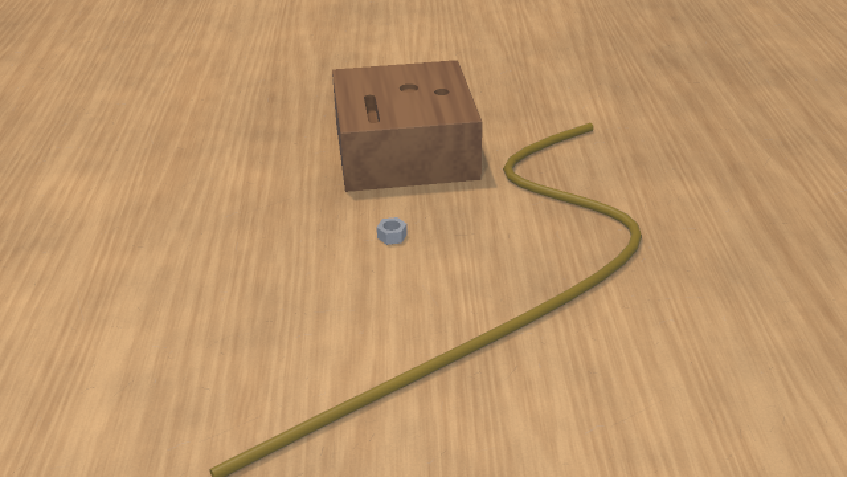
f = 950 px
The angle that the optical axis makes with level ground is 35 degrees.
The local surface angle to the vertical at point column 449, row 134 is 0 degrees.
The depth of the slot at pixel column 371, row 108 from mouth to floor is 9 mm.
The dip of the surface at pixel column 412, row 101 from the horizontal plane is 0 degrees.
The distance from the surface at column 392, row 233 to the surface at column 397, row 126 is 61 mm.
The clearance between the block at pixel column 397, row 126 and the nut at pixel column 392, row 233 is 38 mm.
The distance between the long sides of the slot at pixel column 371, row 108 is 6 mm.
